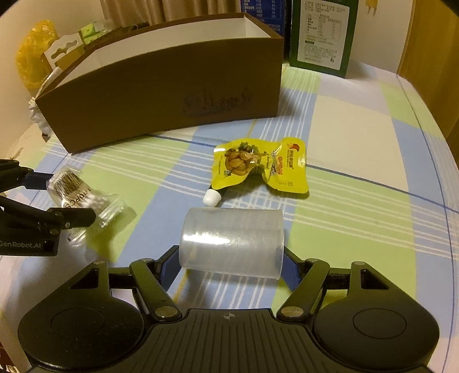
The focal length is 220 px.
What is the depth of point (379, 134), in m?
0.251
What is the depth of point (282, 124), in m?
0.267
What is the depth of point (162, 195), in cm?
21.8
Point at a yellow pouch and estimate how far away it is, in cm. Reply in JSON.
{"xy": [258, 166], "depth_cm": 20.4}
